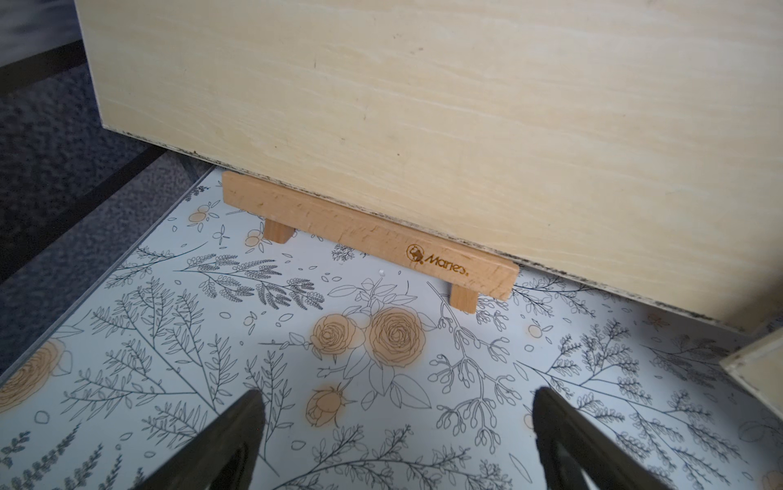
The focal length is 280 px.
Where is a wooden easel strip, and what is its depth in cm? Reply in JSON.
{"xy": [474, 269], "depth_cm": 15.4}
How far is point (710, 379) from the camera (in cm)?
18.0
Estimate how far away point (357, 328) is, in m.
0.185
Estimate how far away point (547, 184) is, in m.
0.144
